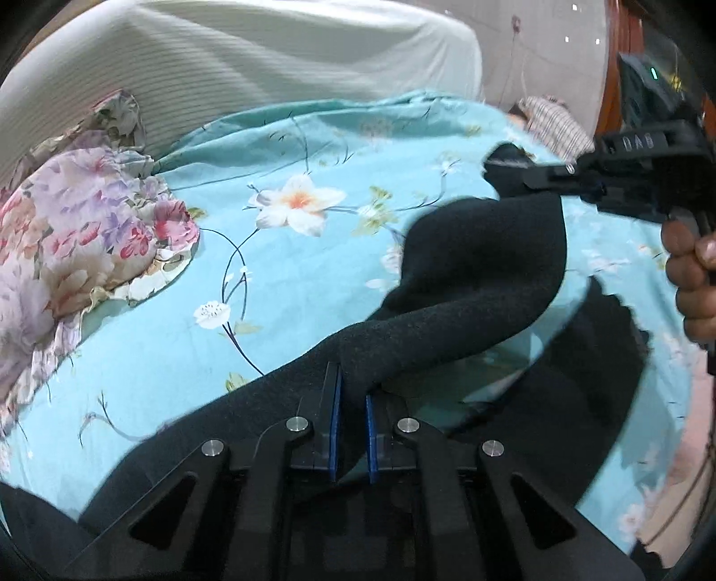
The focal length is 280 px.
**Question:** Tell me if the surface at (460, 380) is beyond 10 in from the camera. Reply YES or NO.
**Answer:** NO

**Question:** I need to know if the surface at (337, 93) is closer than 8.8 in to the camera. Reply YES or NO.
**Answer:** NO

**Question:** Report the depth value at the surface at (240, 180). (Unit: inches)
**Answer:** Roughly 13.2 in

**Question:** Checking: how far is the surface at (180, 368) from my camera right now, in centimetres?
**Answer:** Roughly 18.8 cm

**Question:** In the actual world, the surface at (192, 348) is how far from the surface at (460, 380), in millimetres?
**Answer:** Roughly 215 mm

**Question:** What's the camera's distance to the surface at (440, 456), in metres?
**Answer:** Roughly 0.060 m

